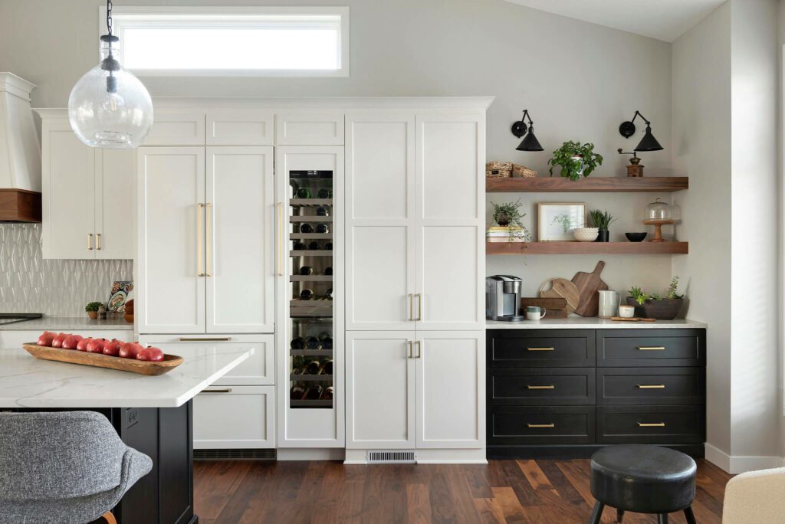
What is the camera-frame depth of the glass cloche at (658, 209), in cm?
407.8
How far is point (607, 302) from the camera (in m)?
4.191
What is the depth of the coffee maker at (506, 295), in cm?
395.1
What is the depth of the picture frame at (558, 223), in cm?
423.8
